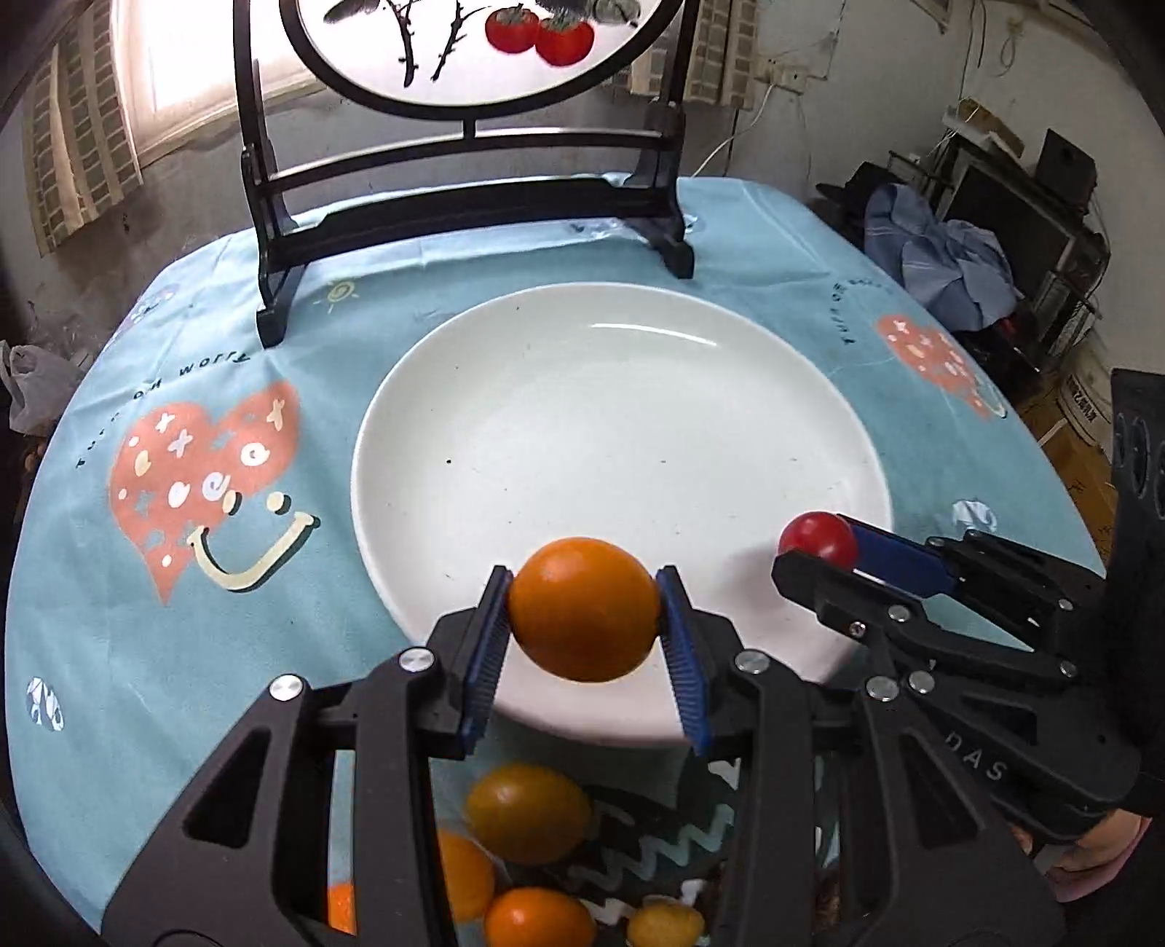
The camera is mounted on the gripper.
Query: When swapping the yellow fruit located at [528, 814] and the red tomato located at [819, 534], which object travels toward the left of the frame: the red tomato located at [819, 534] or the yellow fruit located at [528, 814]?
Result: the red tomato
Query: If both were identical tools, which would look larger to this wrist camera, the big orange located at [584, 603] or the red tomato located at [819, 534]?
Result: the big orange
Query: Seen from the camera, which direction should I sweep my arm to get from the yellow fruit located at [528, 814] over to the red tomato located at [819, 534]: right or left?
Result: right
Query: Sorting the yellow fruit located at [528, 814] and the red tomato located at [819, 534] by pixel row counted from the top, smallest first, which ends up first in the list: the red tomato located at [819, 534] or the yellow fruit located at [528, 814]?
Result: the red tomato
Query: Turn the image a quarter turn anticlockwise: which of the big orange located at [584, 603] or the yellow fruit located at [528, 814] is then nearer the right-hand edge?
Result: the yellow fruit
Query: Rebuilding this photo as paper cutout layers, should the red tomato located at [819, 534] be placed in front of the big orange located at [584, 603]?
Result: no
